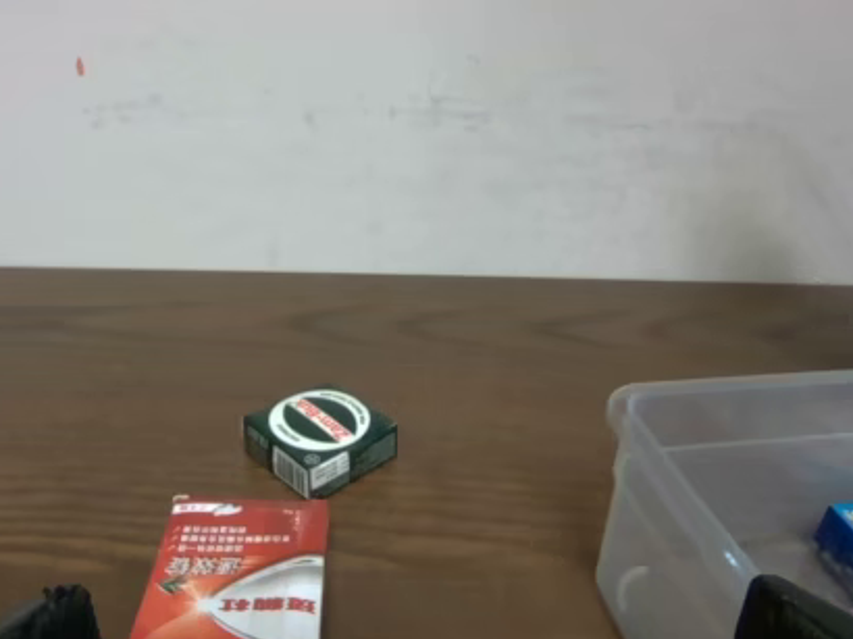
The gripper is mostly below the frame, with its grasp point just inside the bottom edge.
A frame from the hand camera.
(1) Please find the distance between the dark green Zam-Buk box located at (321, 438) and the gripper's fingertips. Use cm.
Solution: That's about 27.0 centimeters.
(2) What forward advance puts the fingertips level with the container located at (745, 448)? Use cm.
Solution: Still 19.4 centimeters.
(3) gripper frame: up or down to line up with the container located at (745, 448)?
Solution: It's down in the gripper's frame.
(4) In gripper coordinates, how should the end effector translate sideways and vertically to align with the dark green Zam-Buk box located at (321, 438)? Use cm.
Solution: It's 4.4 centimeters left and 11.7 centimeters down.
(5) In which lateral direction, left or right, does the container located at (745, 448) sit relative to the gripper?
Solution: Right, no doubt.
